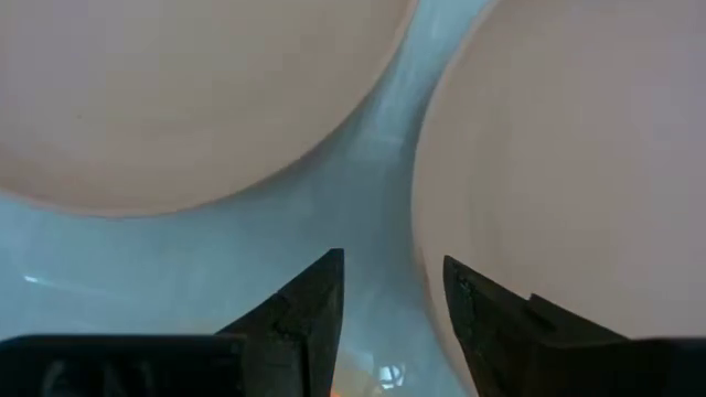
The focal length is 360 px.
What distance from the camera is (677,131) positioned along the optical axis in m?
0.13

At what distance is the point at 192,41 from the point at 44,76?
5.9cm

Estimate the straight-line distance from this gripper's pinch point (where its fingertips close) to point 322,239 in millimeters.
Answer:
34

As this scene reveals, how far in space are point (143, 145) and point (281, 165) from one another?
59 millimetres

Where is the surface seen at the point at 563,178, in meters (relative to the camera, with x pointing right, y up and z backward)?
(0.077, 0.008, -0.131)

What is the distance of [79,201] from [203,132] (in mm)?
46

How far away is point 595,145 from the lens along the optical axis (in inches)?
5.16

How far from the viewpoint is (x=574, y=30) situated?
0.422ft

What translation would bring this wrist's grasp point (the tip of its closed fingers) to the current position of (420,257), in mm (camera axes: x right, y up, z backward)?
(11, 0, -6)

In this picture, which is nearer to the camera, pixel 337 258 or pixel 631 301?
pixel 337 258

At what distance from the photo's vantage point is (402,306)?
13.4cm

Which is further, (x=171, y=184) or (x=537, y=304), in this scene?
(x=171, y=184)

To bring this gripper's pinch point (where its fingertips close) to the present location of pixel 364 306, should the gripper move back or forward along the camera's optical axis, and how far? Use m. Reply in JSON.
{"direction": "forward", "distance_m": 0.025}

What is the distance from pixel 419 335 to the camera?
0.440ft

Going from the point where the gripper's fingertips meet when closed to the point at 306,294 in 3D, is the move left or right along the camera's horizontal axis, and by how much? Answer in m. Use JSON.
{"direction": "left", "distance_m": 0.021}

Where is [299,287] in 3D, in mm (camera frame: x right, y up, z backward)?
(-12, -19, -79)

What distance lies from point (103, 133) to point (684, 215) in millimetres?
219

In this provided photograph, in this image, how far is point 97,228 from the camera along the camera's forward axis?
0.449 feet

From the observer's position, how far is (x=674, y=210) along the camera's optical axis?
13.1 centimetres

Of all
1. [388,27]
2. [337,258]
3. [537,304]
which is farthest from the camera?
[388,27]

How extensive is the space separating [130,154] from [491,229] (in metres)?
0.14

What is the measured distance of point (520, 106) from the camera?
0.13 meters

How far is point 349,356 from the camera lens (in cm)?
13.5

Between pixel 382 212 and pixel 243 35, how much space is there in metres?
0.08

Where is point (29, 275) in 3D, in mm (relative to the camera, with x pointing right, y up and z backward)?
(-126, -29, -138)

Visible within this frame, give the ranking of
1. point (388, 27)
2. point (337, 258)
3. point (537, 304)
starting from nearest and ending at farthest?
point (537, 304)
point (337, 258)
point (388, 27)
